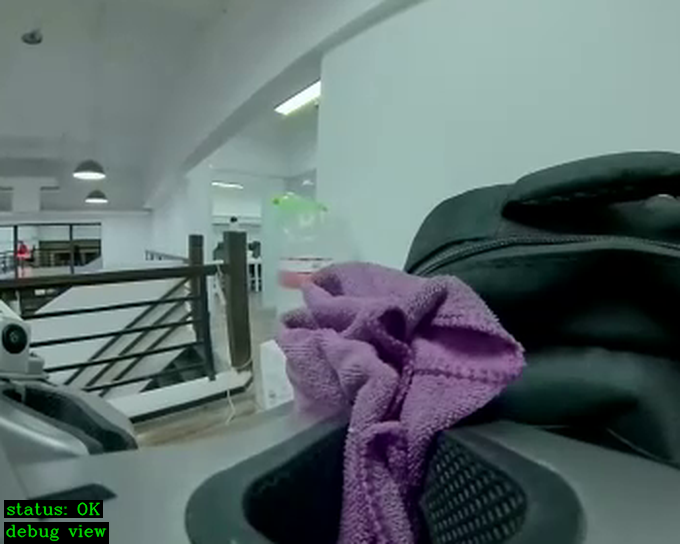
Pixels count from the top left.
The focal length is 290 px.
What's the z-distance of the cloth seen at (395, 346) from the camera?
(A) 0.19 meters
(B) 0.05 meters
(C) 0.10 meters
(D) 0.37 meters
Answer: (C)
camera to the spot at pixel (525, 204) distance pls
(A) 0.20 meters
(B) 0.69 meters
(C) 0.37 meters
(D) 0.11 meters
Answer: (D)
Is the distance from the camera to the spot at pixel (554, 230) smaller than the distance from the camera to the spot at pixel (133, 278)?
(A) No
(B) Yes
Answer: (B)
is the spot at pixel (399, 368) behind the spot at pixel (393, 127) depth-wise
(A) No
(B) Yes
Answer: (A)
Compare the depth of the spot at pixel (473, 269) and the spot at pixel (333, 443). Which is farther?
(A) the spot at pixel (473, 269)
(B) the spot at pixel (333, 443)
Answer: (A)
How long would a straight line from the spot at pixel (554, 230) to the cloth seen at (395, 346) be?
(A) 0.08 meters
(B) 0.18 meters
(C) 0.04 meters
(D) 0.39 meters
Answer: (A)
